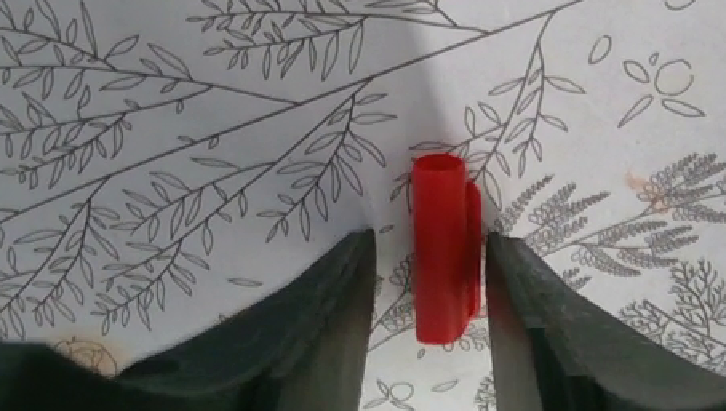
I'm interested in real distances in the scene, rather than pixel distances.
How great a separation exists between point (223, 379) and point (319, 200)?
7.7cm

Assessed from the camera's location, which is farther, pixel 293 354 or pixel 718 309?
pixel 718 309

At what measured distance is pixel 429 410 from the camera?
6.86 inches

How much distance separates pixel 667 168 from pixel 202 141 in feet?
0.326

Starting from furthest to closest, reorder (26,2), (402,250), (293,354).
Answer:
1. (402,250)
2. (26,2)
3. (293,354)

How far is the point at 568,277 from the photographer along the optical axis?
0.158 metres

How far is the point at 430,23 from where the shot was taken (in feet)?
0.431

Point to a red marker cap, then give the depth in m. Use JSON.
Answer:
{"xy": [448, 247], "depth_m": 0.144}

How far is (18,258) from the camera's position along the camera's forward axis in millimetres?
154

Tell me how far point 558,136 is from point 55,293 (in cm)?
11.4

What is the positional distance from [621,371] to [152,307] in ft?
0.374

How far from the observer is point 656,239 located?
15.3 centimetres

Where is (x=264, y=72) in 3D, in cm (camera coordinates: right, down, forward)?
(-1.9, -2.6, 13.6)

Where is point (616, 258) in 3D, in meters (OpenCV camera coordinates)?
(0.059, 0.012, 0.155)

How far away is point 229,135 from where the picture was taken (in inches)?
5.57

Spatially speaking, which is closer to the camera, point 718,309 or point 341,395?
point 341,395

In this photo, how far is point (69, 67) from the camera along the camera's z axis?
5.32 inches

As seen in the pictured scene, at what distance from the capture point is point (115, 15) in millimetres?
131
